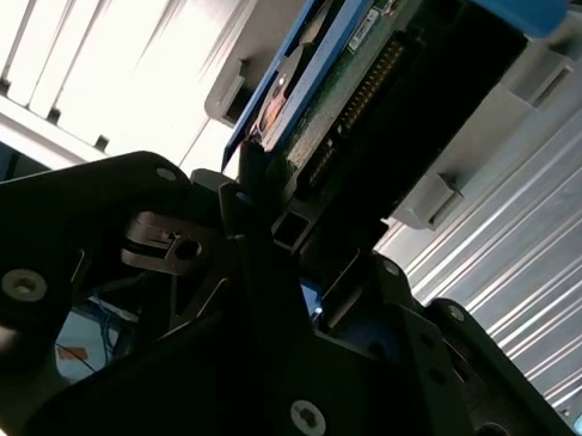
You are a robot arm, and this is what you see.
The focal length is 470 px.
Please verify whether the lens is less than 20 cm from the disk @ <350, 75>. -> yes
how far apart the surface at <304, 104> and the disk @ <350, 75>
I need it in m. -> I'd say 0.028 m.
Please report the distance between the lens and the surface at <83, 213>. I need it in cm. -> I'd estimate 8.9 cm.
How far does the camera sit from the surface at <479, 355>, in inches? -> Approximately 4.5 in.
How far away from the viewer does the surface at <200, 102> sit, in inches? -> Maybe 13.6 in.
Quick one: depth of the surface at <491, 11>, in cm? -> Depth: 10.2 cm.
